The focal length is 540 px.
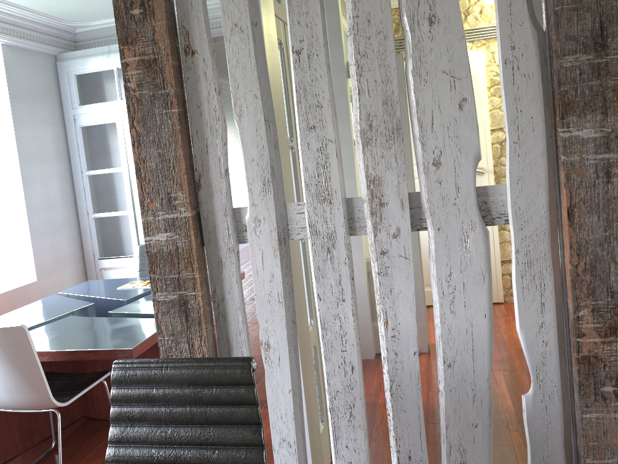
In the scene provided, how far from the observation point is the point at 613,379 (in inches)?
60.5

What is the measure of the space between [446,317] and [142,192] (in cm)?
103

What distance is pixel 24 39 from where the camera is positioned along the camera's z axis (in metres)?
4.79

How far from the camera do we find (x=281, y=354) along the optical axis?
5.88 ft

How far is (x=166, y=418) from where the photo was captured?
4.96 feet

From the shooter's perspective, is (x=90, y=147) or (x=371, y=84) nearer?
(x=371, y=84)

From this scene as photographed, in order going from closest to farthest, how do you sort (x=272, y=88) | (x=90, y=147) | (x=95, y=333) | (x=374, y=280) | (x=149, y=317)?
(x=374, y=280) → (x=272, y=88) → (x=95, y=333) → (x=149, y=317) → (x=90, y=147)

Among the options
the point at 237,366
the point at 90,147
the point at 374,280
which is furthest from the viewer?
the point at 90,147

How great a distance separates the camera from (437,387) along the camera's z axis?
350cm

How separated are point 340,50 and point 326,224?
2424mm

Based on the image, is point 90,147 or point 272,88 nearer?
point 272,88

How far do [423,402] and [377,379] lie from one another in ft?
1.48

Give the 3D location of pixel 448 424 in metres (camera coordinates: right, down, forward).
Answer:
(0.43, 0.59, 1.71)

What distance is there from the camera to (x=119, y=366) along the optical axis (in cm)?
154

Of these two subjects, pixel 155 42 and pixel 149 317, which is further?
pixel 149 317

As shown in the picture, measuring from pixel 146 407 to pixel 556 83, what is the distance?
1.43 metres

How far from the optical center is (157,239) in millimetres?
1777

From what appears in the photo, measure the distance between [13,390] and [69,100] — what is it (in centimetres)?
351

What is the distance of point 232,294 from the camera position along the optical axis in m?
1.79

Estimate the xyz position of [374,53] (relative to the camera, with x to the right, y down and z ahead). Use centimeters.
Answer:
(19, -52, 157)

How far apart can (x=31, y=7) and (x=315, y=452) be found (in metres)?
4.23

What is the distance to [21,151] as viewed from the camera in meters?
4.82

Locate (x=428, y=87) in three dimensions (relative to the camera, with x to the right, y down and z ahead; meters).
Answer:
(0.35, -0.42, 1.56)
